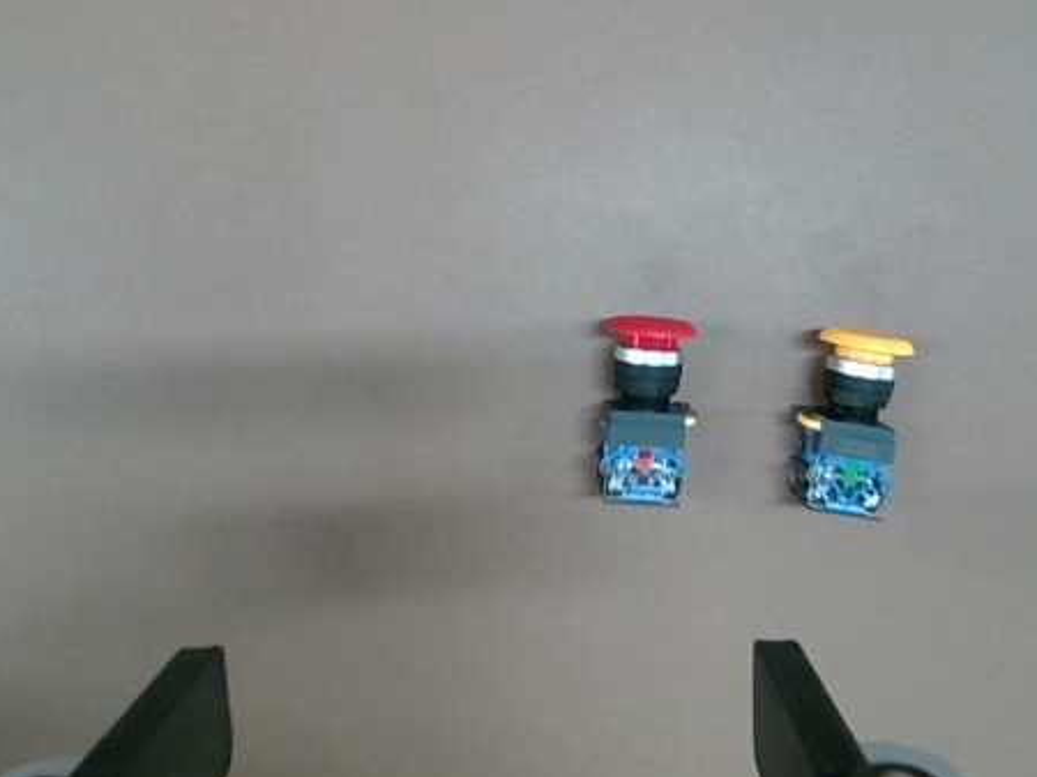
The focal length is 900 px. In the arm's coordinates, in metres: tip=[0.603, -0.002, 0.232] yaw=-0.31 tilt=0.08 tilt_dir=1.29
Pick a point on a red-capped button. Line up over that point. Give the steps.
Red-capped button: at (639, 330)
Spot straight below the gripper: (521, 449)
Error right in the picture ≈ 0.050 m
Error up in the picture ≈ 0.053 m
Picture right, in the arm's axes = (cos(yaw), sin(yaw)) = (cos(-0.31), sin(-0.31)) = (0.952, -0.305)
Picture up, in the arm's axes = (-sin(yaw), cos(yaw)) = (0.305, 0.952)
Move = error right × picture right + error up × picture up = 0.050 × (0.952, -0.305) + 0.053 × (0.305, 0.952) = (0.064, 0.035) m
Goal = tip + move = (0.603, -0.002) + (0.064, 0.035) = (0.667, 0.033) m
Distance to move = √(0.064² + 0.035²) = 0.073 m
Already lined up (within 0.02 m)? 0.073 ≥ 0.02, so no
